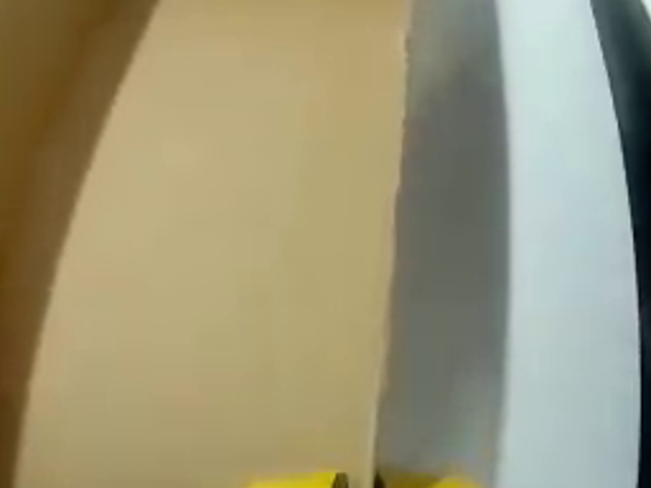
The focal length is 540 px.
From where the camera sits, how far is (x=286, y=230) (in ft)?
0.616

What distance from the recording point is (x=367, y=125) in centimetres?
20.0

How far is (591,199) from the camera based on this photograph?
0.179 meters

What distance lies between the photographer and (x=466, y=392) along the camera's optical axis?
0.159 m

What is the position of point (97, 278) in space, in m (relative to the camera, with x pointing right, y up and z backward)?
(-0.084, -0.013, -0.187)

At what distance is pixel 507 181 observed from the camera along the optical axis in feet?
0.610

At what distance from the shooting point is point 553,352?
160 mm

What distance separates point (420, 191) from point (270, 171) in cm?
5.6

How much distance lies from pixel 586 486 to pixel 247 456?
4.20 inches

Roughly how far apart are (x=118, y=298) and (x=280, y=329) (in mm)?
61

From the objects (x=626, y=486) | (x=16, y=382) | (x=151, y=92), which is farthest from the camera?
(x=151, y=92)

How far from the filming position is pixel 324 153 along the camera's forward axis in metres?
0.198

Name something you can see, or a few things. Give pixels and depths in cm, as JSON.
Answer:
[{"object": "shoe box", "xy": [141, 128], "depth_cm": 21.2}, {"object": "white desk", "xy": [494, 255], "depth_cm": 17.5}]

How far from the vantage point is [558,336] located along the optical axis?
0.531 feet

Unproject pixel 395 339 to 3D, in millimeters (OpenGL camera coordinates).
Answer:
(22, -30, -169)

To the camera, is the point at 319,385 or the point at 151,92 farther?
the point at 151,92

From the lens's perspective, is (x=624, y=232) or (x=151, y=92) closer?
(x=624, y=232)
